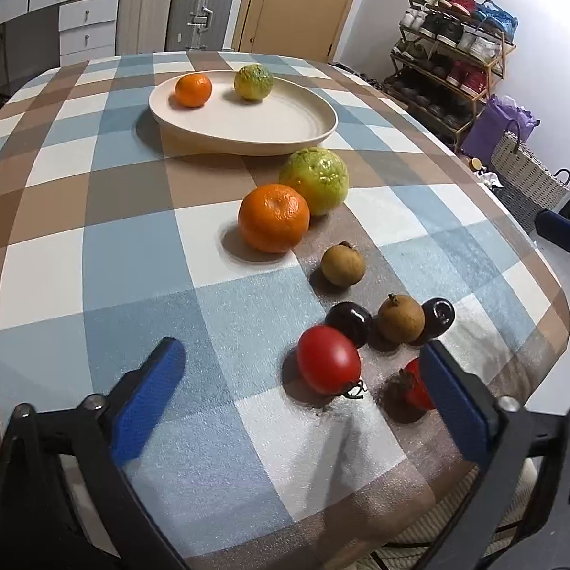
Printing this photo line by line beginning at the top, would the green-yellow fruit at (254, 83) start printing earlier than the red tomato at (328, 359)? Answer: yes
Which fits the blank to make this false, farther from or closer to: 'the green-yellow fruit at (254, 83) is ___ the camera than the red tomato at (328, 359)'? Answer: closer to
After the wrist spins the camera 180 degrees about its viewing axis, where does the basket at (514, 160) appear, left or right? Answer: left
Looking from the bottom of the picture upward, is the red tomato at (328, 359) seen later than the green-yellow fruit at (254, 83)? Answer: no
